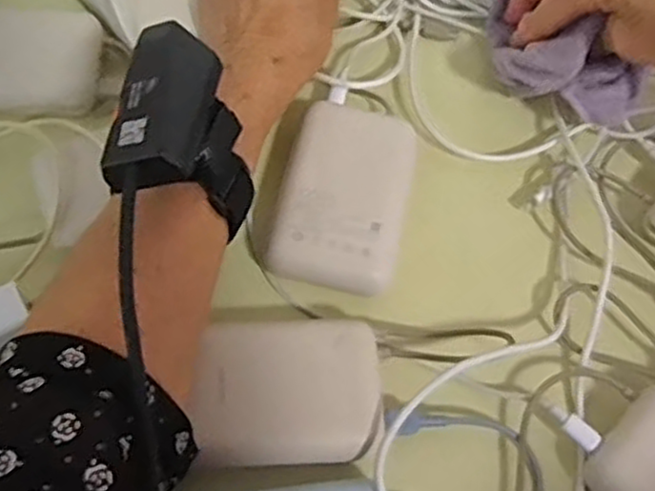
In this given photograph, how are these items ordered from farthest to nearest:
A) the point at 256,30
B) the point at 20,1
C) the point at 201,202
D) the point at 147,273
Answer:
the point at 20,1, the point at 256,30, the point at 201,202, the point at 147,273

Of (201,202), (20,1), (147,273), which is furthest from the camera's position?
(20,1)

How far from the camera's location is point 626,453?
0.330 metres

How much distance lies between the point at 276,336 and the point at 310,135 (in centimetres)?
11.3

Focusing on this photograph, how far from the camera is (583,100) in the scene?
1.315 feet

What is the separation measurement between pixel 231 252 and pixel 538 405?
16.9cm

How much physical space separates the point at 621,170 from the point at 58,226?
0.312 m

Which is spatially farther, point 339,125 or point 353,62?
point 353,62

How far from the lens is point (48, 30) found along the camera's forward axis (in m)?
0.393

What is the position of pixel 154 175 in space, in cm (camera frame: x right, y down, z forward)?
(-6.4, -2.6, 26.7)

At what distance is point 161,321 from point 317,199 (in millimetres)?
114

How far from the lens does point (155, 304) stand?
0.915 ft

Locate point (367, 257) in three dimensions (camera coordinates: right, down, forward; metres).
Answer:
(0.019, 0.006, 0.355)

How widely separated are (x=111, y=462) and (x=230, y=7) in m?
0.242

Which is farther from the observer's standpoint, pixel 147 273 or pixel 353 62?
pixel 353 62

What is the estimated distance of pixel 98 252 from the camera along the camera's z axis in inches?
11.36

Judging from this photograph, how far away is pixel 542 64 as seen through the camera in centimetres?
38.8

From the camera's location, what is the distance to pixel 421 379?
36.2cm

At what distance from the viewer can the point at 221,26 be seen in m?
0.378

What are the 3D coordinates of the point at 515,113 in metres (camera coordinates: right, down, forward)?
(0.111, -0.078, 0.435)

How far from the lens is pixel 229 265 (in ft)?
1.214

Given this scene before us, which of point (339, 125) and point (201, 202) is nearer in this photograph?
point (201, 202)

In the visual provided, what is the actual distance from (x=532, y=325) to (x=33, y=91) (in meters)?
0.289
